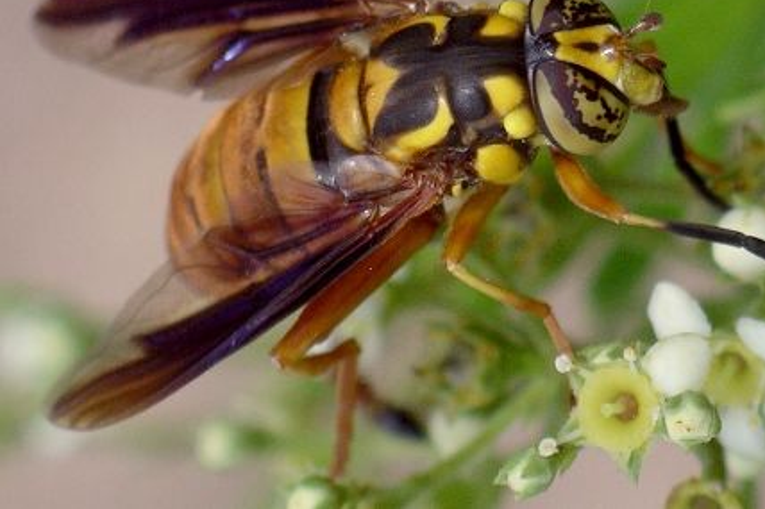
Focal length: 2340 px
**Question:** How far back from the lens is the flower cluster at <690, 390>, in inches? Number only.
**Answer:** 2.4

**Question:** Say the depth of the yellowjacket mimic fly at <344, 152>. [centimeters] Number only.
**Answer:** 6.6

